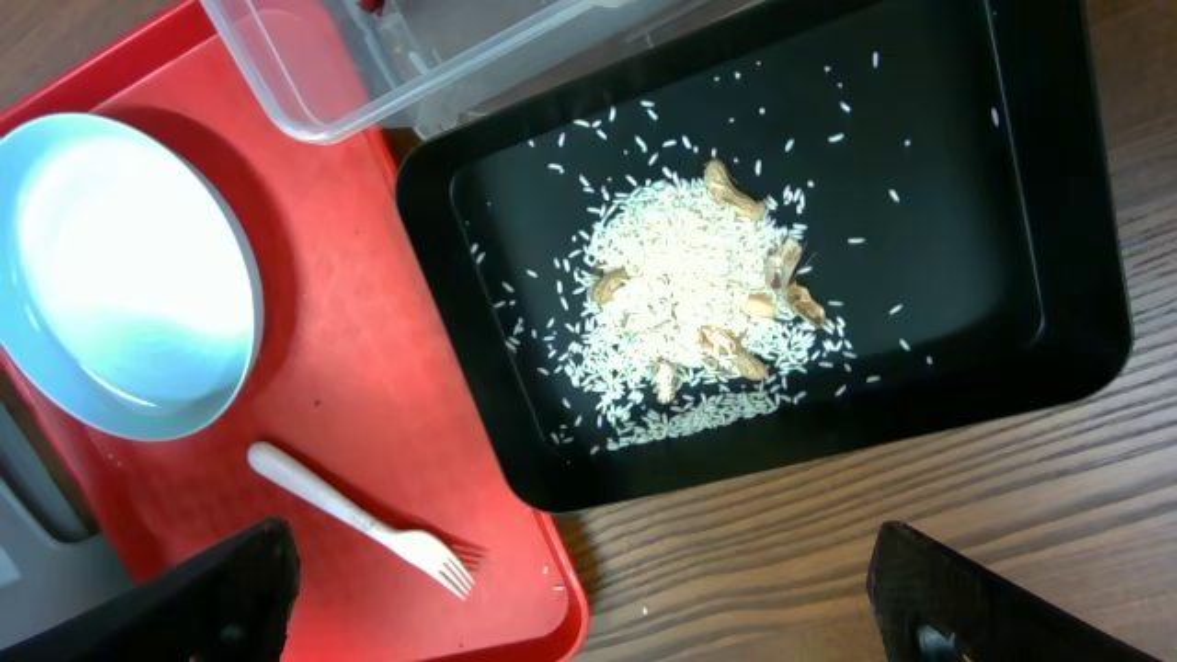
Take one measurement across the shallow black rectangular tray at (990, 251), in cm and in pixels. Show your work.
True size ≈ 27.3 cm
Edge pixels: (439, 310), (1103, 160)
Apparent size = sqrt((1103 - 439)^2 + (310 - 160)^2) = 681 px
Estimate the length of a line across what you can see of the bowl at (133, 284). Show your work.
True size ≈ 17.7 cm
Edge pixels: (131, 127), (131, 438)
Apparent size = 438 - 127 = 311 px
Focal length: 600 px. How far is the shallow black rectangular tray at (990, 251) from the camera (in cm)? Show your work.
Depth = focal length * true size / apparent size = 600 * 27.3 / 681 = 24.1 cm
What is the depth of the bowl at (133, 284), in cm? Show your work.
Depth = focal length * true size / apparent size = 600 * 17.7 / 311 = 34.1 cm
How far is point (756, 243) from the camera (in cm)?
27.6
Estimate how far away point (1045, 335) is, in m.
0.265
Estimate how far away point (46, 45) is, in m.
0.323
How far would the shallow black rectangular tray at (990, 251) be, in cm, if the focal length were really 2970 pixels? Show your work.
Depth = focal length * true size / apparent size = 2970 * 27.3 / 681 = 119.1 cm
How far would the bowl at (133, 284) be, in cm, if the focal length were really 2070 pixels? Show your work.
Depth = focal length * true size / apparent size = 2070 * 17.7 / 311 = 117.8 cm
